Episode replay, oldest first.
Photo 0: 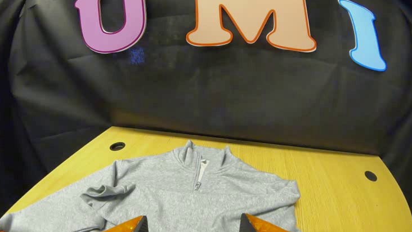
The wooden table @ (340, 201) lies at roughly 31.1 cm from the camera.
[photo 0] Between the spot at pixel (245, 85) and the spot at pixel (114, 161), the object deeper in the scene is the spot at pixel (245, 85).
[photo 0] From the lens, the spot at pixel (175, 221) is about 27.8 cm away.
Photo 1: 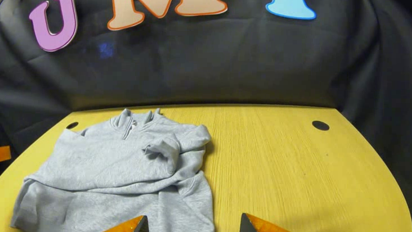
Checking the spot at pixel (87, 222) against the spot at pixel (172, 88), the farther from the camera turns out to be the spot at pixel (172, 88).
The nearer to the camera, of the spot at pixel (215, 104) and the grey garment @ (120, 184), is the grey garment @ (120, 184).
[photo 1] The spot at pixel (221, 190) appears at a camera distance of 28.7 cm.
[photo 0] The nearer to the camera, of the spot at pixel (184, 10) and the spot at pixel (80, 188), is the spot at pixel (80, 188).
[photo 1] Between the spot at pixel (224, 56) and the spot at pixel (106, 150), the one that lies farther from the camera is the spot at pixel (224, 56).
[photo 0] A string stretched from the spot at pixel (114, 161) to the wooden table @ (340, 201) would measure 61.6 cm.
